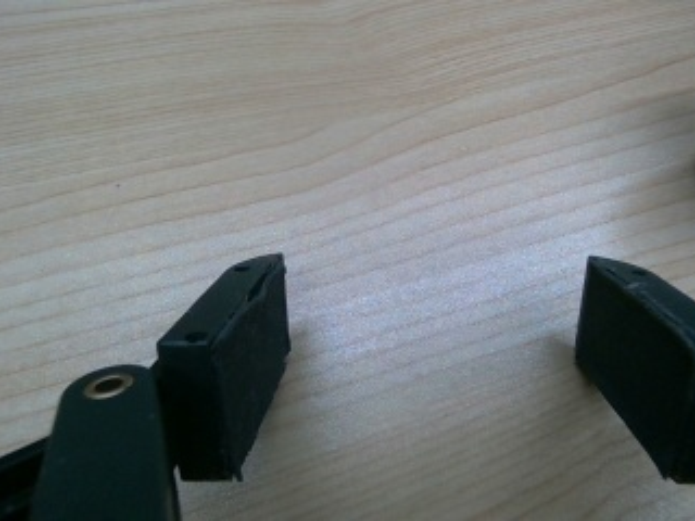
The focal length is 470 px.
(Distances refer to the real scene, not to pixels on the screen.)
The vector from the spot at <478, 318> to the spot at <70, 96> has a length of 143 millimeters.
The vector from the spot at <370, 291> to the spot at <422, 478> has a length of 43 millimeters.
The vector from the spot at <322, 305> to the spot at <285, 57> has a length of 92 millimeters.
